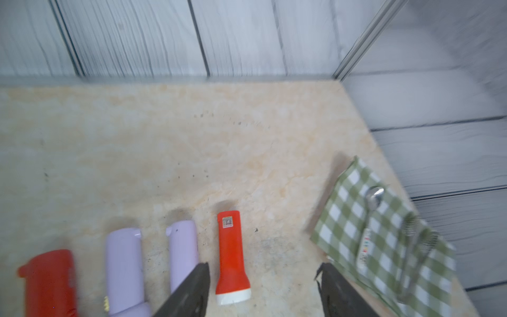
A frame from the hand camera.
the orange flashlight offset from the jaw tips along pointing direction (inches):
4.3
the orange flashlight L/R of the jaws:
left
